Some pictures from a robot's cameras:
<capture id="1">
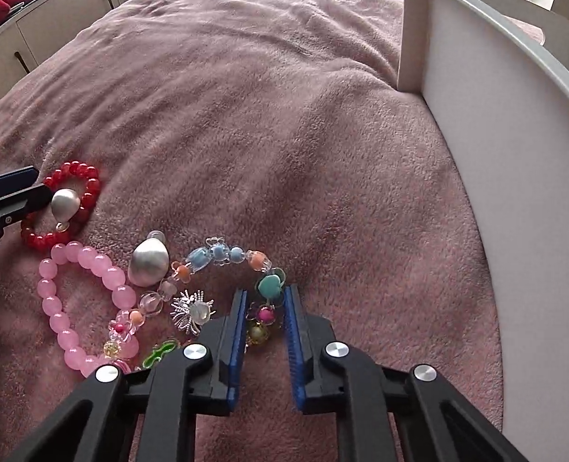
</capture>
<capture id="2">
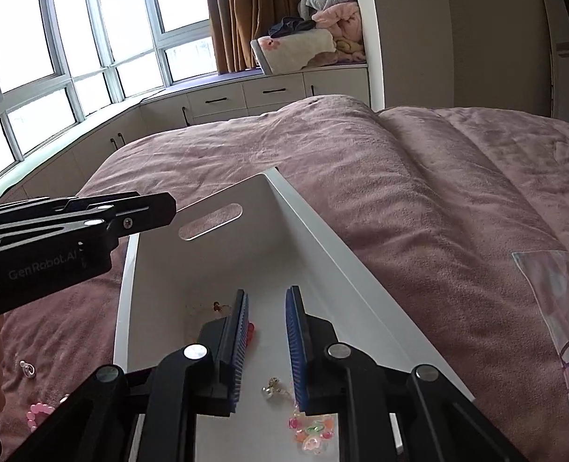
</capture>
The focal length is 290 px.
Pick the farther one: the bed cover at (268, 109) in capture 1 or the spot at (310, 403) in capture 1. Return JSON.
{"estimate": "bed cover at (268, 109) in capture 1"}
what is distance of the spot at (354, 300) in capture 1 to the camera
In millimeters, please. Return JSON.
{"estimate_mm": 116}
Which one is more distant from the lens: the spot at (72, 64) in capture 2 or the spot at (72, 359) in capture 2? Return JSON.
{"estimate": "spot at (72, 64) in capture 2"}
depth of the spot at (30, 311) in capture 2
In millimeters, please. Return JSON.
{"estimate_mm": 319}
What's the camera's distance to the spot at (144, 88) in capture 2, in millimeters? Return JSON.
{"estimate_mm": 2117}
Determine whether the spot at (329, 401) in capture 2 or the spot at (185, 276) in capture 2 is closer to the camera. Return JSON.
{"estimate": "spot at (329, 401) in capture 2"}
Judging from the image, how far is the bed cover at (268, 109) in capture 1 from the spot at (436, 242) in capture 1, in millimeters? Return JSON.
{"estimate_mm": 122}
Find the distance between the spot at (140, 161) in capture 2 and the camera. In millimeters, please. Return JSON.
{"estimate_mm": 675}
